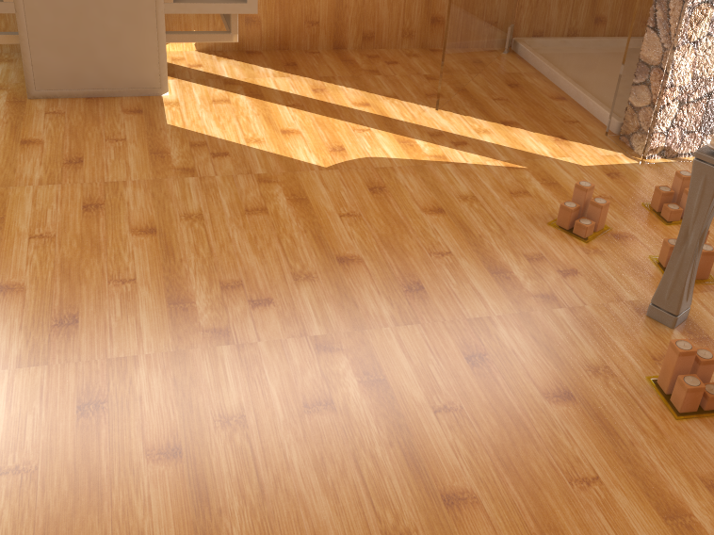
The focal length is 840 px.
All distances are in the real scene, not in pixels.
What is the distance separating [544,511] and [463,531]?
16 centimetres

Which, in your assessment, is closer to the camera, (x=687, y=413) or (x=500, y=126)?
(x=687, y=413)

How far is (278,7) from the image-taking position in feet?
11.5

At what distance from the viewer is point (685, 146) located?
2878 millimetres

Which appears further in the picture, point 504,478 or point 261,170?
point 261,170

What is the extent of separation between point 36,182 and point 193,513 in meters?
1.35

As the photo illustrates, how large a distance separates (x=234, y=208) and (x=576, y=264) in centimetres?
98

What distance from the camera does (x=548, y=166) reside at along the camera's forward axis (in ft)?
9.20

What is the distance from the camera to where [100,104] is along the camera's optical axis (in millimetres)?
2981

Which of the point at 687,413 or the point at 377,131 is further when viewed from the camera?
the point at 377,131

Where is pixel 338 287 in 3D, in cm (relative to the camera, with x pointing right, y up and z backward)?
(-5, -5, -211)

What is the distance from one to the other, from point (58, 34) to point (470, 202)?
5.02 feet

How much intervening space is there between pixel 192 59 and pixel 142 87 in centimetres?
44

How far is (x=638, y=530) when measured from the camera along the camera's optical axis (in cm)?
152

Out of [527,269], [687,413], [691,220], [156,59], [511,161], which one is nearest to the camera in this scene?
[687,413]

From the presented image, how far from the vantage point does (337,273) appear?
2.17m

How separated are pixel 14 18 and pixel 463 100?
1786 mm

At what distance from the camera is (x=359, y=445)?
165 cm

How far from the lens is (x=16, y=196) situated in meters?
2.39

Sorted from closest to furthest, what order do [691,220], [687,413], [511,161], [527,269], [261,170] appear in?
[687,413] → [691,220] → [527,269] → [261,170] → [511,161]

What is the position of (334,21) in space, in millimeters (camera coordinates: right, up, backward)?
(-96, 1072, -3607)

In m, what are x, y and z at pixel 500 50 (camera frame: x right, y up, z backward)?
(0.64, 0.97, -3.70)

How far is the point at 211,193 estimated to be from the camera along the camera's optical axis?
2481 millimetres
